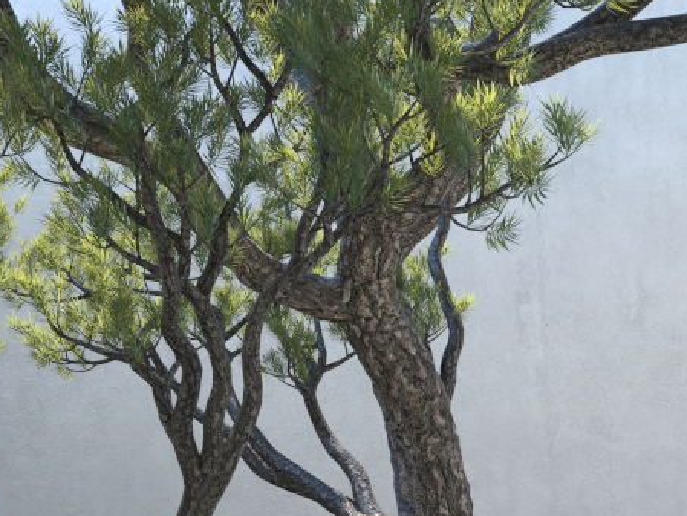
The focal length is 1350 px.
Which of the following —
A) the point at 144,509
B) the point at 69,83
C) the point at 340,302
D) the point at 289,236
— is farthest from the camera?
the point at 144,509

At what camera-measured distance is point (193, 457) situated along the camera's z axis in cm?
178

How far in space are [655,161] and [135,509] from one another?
238cm

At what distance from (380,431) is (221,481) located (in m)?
3.43

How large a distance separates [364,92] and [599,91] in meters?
4.08

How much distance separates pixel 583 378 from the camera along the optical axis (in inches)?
203

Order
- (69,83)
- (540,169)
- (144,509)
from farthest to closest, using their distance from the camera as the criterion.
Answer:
(144,509) > (69,83) > (540,169)

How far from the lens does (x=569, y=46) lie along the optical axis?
1.64 m

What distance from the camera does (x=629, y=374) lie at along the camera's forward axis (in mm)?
5157

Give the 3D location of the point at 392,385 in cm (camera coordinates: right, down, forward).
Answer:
(8, 21, 222)

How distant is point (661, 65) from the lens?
5280mm

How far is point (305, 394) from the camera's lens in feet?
8.90

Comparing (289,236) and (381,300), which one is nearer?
(381,300)

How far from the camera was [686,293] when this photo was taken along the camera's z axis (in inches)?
205

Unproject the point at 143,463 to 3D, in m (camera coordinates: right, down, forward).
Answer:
(-0.74, 0.76, 5.01)

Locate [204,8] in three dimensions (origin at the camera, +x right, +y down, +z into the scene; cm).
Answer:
(-16, -29, 167)

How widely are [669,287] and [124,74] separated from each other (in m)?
4.00

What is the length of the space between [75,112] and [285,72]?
9.9 inches

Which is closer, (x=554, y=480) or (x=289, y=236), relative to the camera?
(x=289, y=236)

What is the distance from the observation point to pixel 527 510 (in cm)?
509

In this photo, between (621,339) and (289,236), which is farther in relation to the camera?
(621,339)

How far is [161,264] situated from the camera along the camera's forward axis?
161cm

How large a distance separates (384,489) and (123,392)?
1.03m
